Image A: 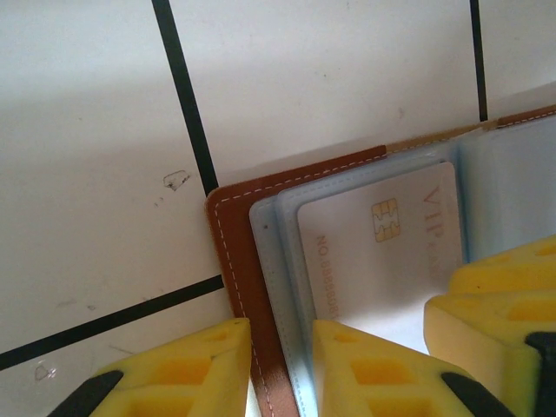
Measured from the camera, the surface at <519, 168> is 11.5 centimetres away.
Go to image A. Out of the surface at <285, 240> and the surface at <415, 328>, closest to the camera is the surface at <285, 240>.
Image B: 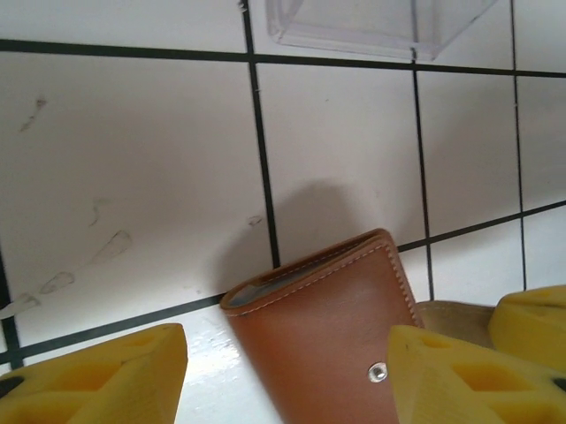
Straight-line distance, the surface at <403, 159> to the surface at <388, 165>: 1.3 centimetres.
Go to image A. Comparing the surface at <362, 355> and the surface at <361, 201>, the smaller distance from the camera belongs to the surface at <362, 355>.
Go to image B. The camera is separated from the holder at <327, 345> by 13.7 centimetres.
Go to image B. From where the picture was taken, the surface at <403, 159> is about 19.4 centimetres away.
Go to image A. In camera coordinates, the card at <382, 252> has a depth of 9.9 centimetres.
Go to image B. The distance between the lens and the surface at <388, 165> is 18.9 centimetres.
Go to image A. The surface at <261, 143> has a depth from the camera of 9.4 centimetres.
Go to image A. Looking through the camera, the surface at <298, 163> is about 9.8 centimetres away.
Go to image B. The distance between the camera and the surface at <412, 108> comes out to 19.6 centimetres.
